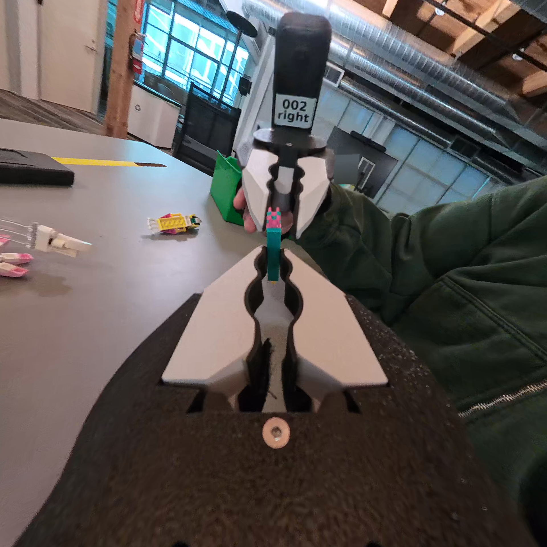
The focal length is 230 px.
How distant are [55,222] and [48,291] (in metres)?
0.12

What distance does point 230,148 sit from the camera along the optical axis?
2091 millimetres

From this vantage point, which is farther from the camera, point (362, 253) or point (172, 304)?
point (362, 253)

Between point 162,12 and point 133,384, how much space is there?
7035 mm

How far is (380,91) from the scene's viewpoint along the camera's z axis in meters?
4.99

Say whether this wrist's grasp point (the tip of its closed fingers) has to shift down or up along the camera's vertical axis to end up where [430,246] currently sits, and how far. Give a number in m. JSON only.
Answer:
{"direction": "up", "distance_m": 0.023}

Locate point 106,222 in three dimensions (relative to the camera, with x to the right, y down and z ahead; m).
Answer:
(-0.212, -0.065, 0.293)

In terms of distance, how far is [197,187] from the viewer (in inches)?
23.83

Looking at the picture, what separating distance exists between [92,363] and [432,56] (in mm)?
5320

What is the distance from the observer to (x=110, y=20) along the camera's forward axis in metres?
3.77

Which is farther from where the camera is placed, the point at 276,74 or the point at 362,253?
the point at 362,253

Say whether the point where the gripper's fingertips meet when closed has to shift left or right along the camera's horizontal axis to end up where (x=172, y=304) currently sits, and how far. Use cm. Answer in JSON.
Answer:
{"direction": "left", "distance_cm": 9.9}

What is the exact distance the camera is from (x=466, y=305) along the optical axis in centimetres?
26.7

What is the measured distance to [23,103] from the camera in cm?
276.8

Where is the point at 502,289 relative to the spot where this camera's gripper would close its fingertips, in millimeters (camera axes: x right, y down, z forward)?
(248, 33, 96)

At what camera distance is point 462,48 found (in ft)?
10.88

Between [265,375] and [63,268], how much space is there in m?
0.20

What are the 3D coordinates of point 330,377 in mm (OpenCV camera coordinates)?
(16, 29, 65)

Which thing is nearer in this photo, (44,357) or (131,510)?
(131,510)

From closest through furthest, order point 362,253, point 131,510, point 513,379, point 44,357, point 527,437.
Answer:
point 131,510 < point 44,357 < point 527,437 < point 513,379 < point 362,253

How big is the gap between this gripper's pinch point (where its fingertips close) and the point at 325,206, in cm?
10.0

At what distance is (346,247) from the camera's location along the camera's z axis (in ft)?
0.99

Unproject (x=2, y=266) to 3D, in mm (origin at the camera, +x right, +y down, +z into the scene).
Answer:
(-203, -5, 172)

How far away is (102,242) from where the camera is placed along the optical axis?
0.26 metres

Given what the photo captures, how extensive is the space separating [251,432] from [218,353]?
0.03 metres

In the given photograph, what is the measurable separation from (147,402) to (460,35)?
5717mm

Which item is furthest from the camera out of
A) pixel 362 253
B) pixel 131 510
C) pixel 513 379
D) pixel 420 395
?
pixel 362 253
